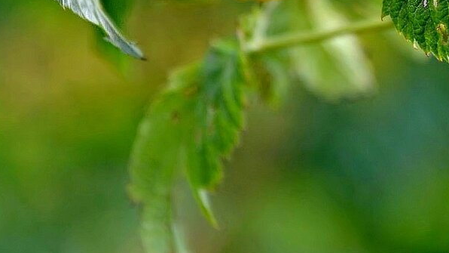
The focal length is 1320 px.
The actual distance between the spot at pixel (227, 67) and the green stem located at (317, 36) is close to 1.8 centimeters.
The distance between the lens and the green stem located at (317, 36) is 24.9 centimeters.
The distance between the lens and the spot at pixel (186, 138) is 24.9 centimeters.
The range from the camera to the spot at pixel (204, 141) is 24.0 centimeters.
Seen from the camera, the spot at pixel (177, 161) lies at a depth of 25.0 centimeters.
